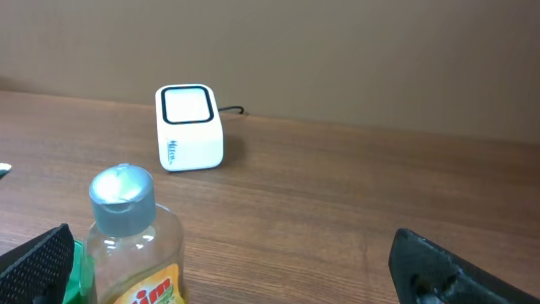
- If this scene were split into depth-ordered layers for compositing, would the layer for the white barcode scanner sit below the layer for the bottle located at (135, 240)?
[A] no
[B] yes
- B
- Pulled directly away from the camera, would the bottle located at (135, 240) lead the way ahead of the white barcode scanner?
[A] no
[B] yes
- A
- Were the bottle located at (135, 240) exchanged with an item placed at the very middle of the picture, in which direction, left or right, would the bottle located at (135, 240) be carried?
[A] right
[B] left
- A
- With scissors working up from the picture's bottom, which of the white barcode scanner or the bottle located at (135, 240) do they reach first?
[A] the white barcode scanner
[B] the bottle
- B
